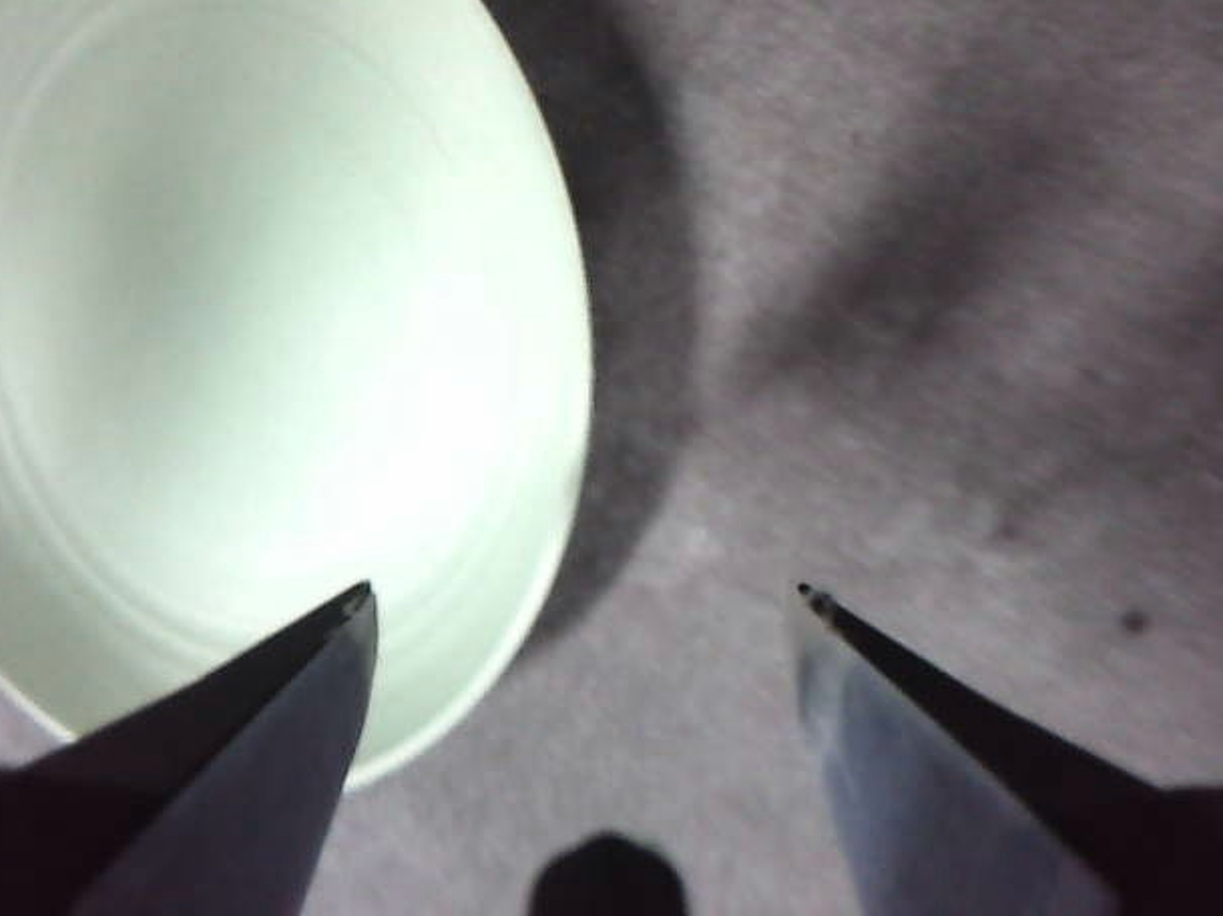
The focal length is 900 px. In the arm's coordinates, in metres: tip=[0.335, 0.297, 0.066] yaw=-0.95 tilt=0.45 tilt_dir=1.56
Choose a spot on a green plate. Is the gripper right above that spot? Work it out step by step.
Green plate: at (239, 334)
Where the gripper would land: (688, 533)
Gap right in the picture ~ -0.106 m
Gap up in the picture ~ 0.038 m
Picture right, in the arm's axes = (cos(yaw), sin(yaw)) = (cos(-0.95), sin(-0.95)) = (0.582, -0.813)
Picture up, in the arm's axes = (-sin(yaw), cos(yaw)) = (0.813, 0.582)
Move = gap right * picture right + gap up * picture up = -0.106 * (0.582, -0.813) + 0.038 * (0.813, 0.582) = (-0.031, 0.108) m
Target = tip + move = (0.335, 0.297) + (-0.031, 0.108) = (0.304, 0.405) m
Distance to move = sqrt((-0.031)**2 + 0.108**2) = 0.112 m
Lined up (within 0.02 m)? 0.112 >= 0.02, so no
